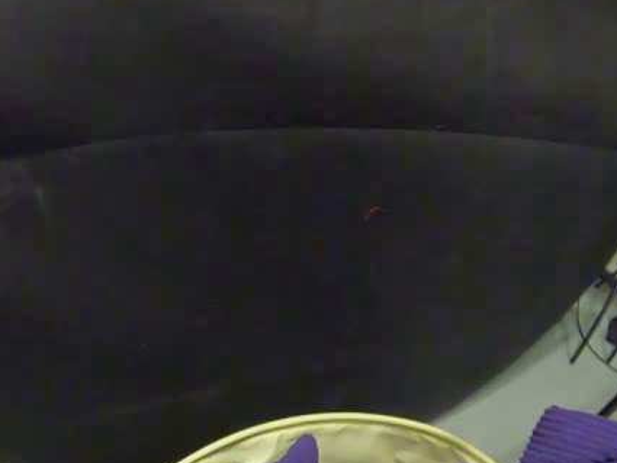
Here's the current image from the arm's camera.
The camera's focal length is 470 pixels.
1. the camera and point <539, 55> more than 7 in apart?
yes
2. In this picture, how far from the camera is point <100, 90>? [inches]
12.7 in
3. distance point <41, 244> and point <439, 382>
[inches]
26.0 in
4. Which one is deeper in the image, point <439, 382> or point <458, 100>?
point <439, 382>
5. does point <539, 272> sit further than 20 in away from the lens
yes
